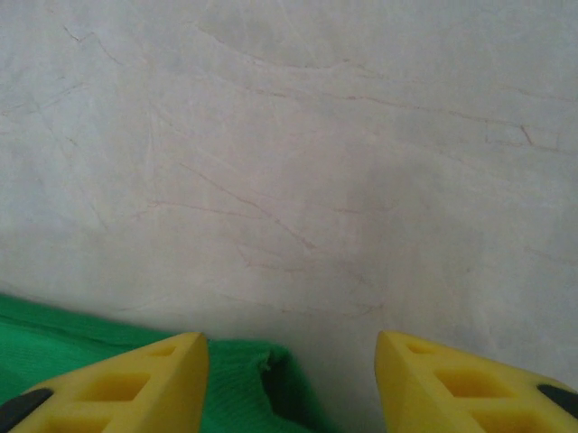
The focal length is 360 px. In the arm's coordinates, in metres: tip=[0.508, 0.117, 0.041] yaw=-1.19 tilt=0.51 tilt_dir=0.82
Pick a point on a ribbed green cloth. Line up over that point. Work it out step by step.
Ribbed green cloth: pixel (259, 391)
Spot straight below the gripper: (306, 324)
Offset right in the picture ≈ -0.012 m
Offset up in the picture ≈ -0.018 m
Picture right, in the arm's axes = (cos(yaw), sin(yaw)) = (cos(-1.19), sin(-1.19)) = (0.372, -0.928)
Picture up, in the arm's axes = (-sin(yaw), cos(yaw)) = (0.928, 0.372)
Move = offset right × picture right + offset up × picture up = -0.012 × (0.372, -0.928) + (-0.018) × (0.928, 0.372) = (-0.021, 0.004) m
New position = tip + move = (0.508, 0.117) + (-0.021, 0.004) = (0.487, 0.121) m
Distance to move = √((-0.021)² + 0.004²) = 0.021 m
Lined up before moving (within 0.02 m)? 0.021 ≥ 0.02, so no
